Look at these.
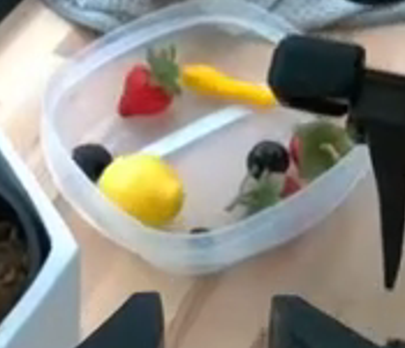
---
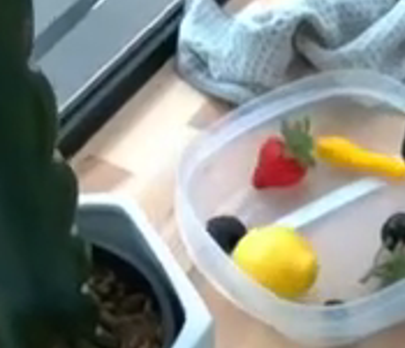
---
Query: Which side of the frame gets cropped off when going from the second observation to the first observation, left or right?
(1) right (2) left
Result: 2
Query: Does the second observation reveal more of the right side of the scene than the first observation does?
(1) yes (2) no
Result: 2
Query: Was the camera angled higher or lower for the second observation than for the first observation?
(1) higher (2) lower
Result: 1
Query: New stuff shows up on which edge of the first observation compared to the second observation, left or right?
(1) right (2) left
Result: 1
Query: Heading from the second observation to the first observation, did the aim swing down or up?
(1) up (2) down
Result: 2
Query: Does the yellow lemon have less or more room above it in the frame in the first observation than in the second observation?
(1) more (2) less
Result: 2
